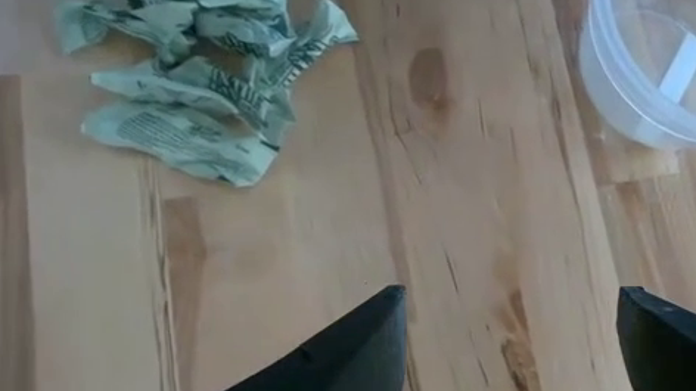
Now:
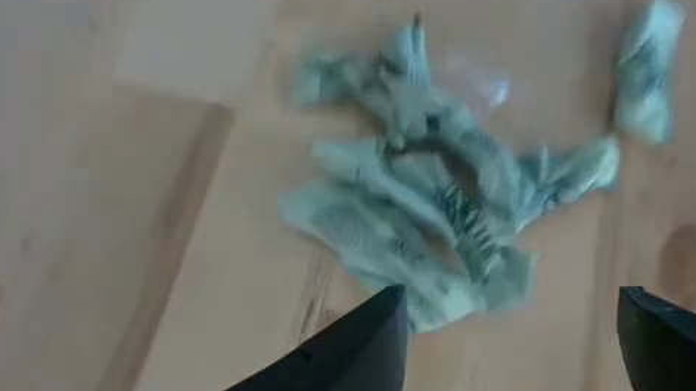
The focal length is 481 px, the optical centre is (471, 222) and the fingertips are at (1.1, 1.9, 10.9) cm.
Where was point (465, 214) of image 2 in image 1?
[233, 86]
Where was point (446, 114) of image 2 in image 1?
[194, 21]
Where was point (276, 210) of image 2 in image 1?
[84, 135]
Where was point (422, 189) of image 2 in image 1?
[196, 83]
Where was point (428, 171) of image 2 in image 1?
[195, 70]
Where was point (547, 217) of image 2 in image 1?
[308, 74]
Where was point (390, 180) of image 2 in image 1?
[170, 84]
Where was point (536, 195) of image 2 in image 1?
[289, 57]
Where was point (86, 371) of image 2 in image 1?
out of view
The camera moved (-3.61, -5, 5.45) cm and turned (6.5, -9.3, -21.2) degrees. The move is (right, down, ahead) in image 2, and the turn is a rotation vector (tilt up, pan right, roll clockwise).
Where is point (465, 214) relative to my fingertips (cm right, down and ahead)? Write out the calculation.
Match in image 1: (233, 86)
Lens distortion: small
Corrected for the turn = (233, 86) rotated by (-6.5, 9.3, 21.2) degrees = (377, 92)
Shift in y = 92 - 214 = -122 px
Pixels from centre = 92 - 222 = -130 px
Depth = (focal length · move down - pixels from centre · move ahead) / shift = (481 · (-5) - (-130) · 5.45) / (-122) = (-2405 - (-708.5)) / (-122) = -1696.5 / (-122) = 13.9 cm
Right of the camera = (x - centre x) · depth / focal length = (465 - 471) · 13.9 / 481 = -0.2 cm
Down from the camera = (y - centre y) · depth / focal length = (214 - 222) · 13.9 / 481 = -0.2 cm
From the fingertips = (right, down, depth) - fingertips = (-0.2, -0.2, 13.9) - (1.1, 1.9, 10.9) = (-1.3, -2.1, 3.0) cm
Between the fingers? no
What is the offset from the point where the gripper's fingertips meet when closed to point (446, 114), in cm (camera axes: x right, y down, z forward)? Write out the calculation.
Match in image 1: (194, 21)
Lens distortion: small
Corrected for the turn = (194, 21) rotated by (-6.5, 9.3, 21.2) degrees = (368, 29)
Shift in y = 29 - 114 = -85 px
Pixels from centre = 29 - 222 = -193 px
Depth = (focal length · move down - pixels from centre · move ahead) / shift = (481 · (-5) - (-193) · 5.45) / (-85) = (-2405 - (-1051.85)) / (-85) = -1353.15 / (-85) = 15.9 cm
Right of the camera = (x - centre x) · depth / focal length = (446 - 471) · 15.9 / 481 = -0.8 cm
Down from the camera = (y - centre y) · depth / focal length = (114 - 222) · 15.9 / 481 = -3.6 cm
From the fingertips = (right, down, depth) - fingertips = (-0.8, -3.6, 15.9) - (1.1, 1.9, 10.9) = (-1.9, -5.5, 5.0) cm
Between the fingers? no
